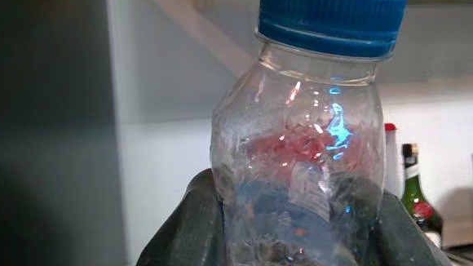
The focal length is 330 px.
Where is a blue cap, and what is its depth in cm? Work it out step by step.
Position in the image: (327, 14)
Opposite edges: (260, 4), (400, 25)
Apparent span = sqrt((400 - 260)**2 + (25 - 4)**2) = 142 px
True span ~ 2.8 cm
Distance = focal length * true span / apparent span = 330 * 2.8 / 142 = 6.5 cm
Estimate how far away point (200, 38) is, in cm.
63.8
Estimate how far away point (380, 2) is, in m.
0.06
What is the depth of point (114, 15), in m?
0.61
